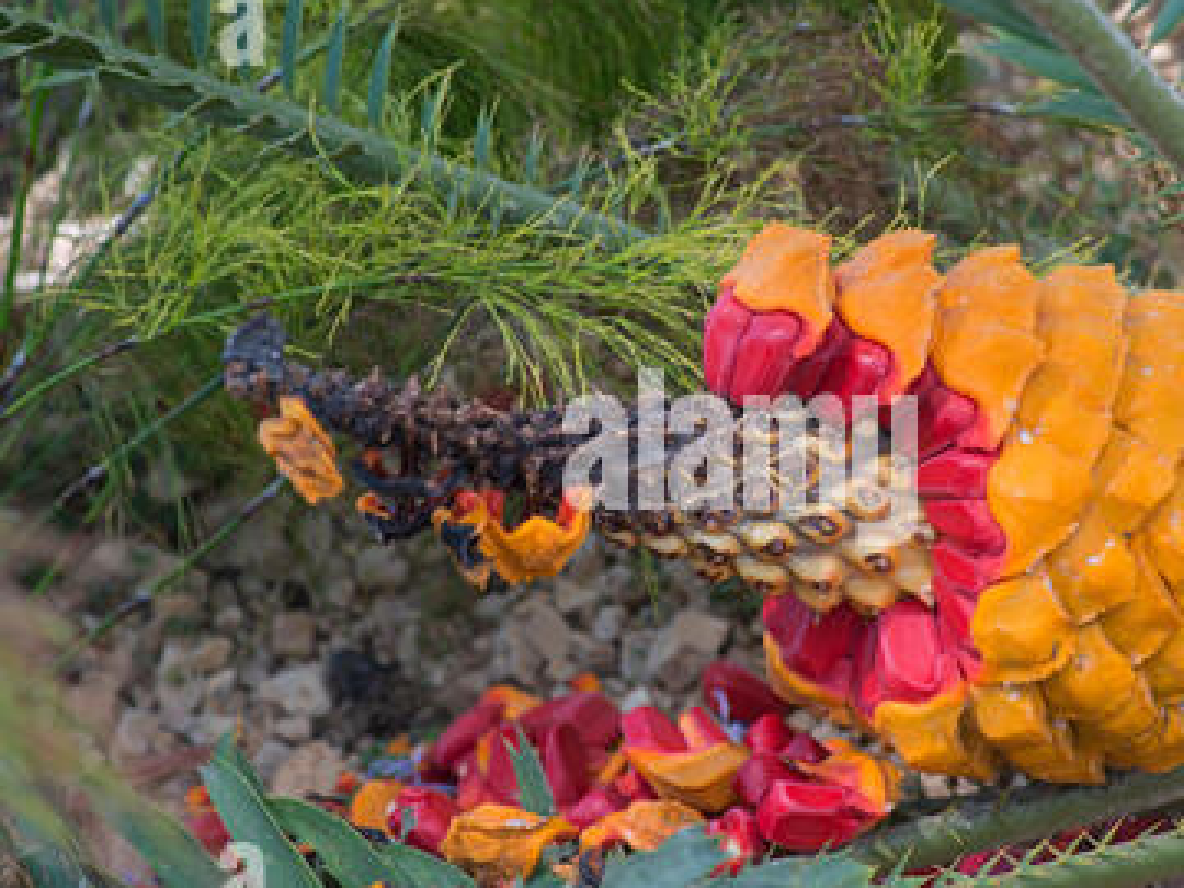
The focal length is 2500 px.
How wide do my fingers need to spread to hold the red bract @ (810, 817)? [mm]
23 millimetres
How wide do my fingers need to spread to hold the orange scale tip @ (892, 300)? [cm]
3.3 centimetres
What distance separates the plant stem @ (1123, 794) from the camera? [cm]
87.8 centimetres
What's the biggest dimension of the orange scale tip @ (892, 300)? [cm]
5.1 centimetres
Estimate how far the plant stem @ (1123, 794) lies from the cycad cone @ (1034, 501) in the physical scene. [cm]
13.9 centimetres
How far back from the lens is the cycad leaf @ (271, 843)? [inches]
31.6 inches
